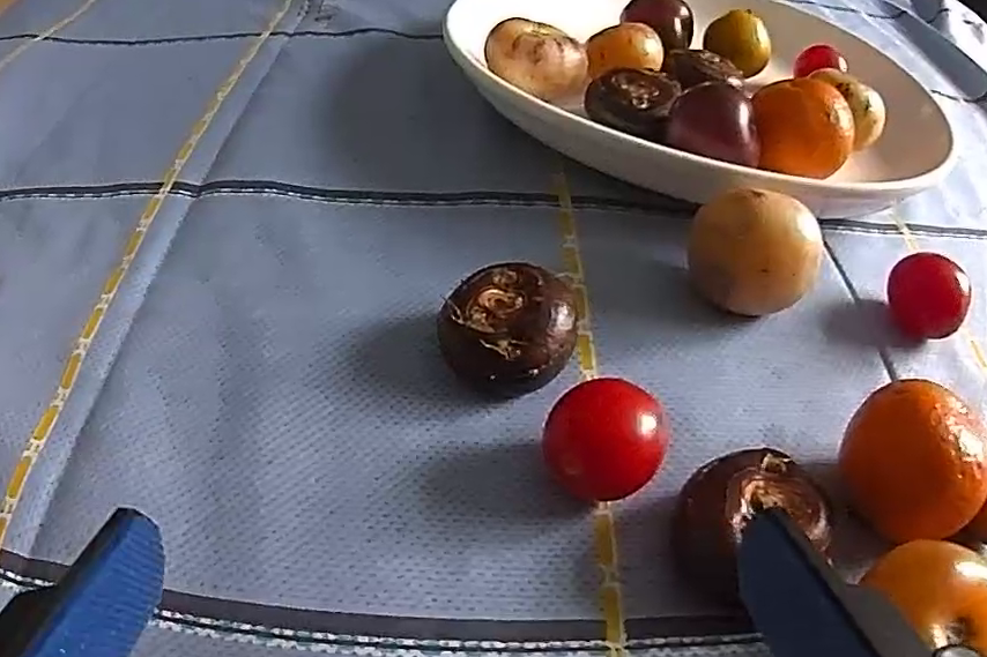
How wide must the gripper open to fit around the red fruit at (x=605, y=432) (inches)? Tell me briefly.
To grasp the red fruit at (x=605, y=432), the gripper must open about 1.2 inches.
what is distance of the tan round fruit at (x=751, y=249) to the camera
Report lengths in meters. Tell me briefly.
The depth of the tan round fruit at (x=751, y=249) is 0.203 meters.
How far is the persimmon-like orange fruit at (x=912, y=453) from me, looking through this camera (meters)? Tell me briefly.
From the viewpoint of this photo, the persimmon-like orange fruit at (x=912, y=453) is 0.145 meters away.
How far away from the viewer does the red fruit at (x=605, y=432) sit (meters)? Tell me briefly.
The camera sees the red fruit at (x=605, y=432) at a depth of 0.162 meters.
